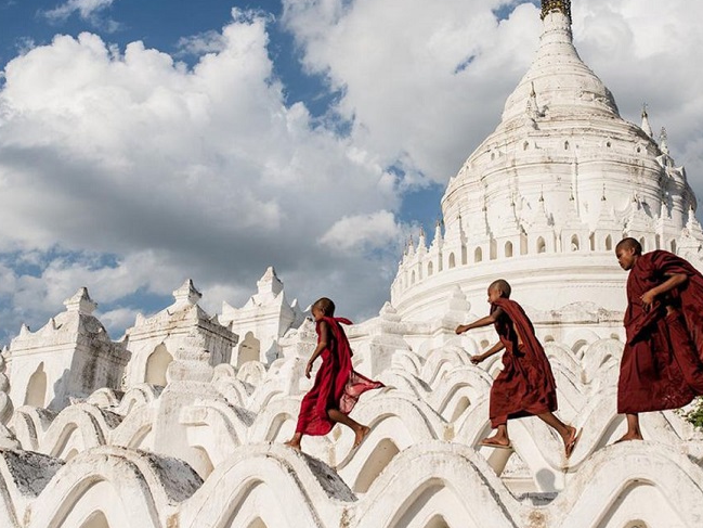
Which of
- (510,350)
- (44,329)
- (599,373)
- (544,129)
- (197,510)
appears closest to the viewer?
(197,510)

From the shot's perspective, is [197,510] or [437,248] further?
[437,248]

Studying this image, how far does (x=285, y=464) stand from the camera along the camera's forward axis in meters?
4.34

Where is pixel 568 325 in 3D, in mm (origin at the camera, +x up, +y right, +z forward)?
(-1583, 5558, 19993)

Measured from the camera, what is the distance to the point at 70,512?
16.4ft

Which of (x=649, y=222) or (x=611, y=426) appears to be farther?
(x=649, y=222)

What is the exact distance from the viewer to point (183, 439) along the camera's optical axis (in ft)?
28.4

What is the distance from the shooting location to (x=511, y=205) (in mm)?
37702

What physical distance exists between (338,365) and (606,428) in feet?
8.22

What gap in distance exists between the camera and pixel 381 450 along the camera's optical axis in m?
7.61

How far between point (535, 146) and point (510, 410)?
35.6 m

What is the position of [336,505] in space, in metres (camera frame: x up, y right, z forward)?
(-1.27, -0.08, 4.18)

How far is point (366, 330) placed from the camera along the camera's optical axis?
65.2 ft

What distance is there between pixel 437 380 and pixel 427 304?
829 inches

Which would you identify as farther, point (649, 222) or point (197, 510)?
point (649, 222)

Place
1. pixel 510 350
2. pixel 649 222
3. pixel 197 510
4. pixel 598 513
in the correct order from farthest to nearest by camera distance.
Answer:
pixel 649 222 → pixel 510 350 → pixel 197 510 → pixel 598 513

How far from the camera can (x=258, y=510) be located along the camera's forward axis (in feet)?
14.4

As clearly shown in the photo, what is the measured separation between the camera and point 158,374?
2703 centimetres

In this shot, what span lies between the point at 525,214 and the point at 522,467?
29172 millimetres

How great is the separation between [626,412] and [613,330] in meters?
15.8

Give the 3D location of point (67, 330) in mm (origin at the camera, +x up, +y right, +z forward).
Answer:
(-1985, -8536, 24188)

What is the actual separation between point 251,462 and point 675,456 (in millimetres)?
2217

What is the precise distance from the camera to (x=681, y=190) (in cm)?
4069
